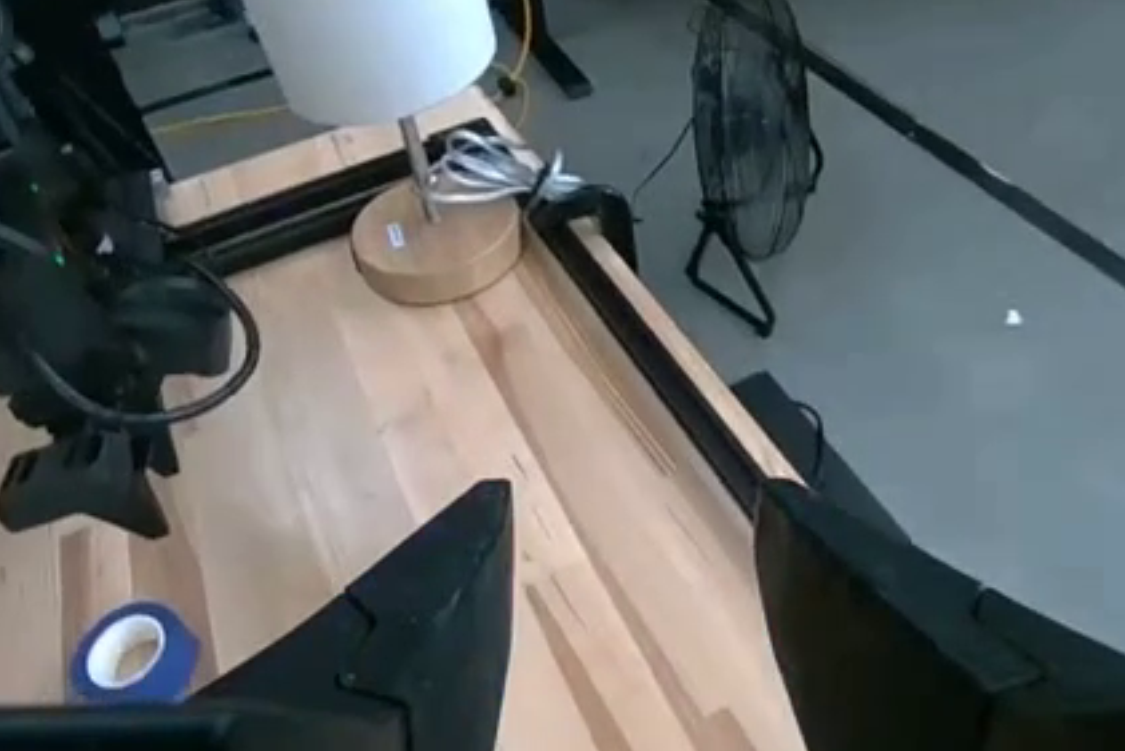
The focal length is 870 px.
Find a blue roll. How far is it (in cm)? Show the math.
Position in the image: (132, 653)
Opposite edges: (75, 654), (198, 650)
Size in pixels = sqrt((198 - 75)^2 + (654 - 650)^2) = 123 px
True size: about 6.8 cm
Distance = focal length * true size / size in pixels = 870 * 6.8 / 123 = 48.1 cm
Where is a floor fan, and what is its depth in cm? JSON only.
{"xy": [757, 137], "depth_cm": 176.4}
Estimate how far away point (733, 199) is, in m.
1.77
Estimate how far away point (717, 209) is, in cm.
178.3
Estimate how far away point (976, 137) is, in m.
2.20
